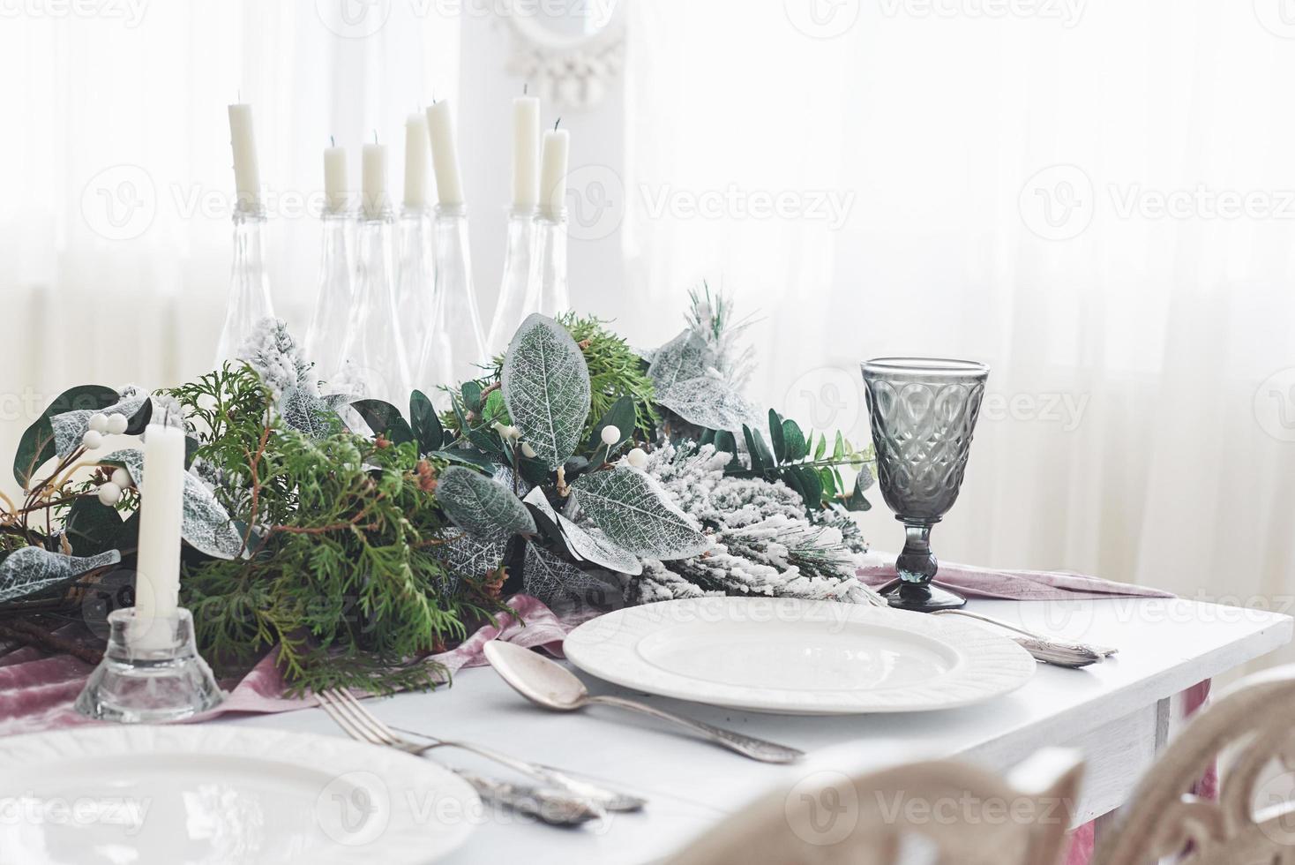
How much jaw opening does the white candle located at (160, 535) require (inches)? 0.8 in.
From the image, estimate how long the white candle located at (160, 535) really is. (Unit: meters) 0.122 m.
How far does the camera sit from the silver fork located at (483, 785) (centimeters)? 96.6 cm.
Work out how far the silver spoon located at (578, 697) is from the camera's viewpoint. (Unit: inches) 43.4 in.
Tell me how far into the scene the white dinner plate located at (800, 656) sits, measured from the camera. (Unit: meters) 1.197 m.
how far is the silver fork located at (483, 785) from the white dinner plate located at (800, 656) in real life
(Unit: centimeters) 29.9 cm.
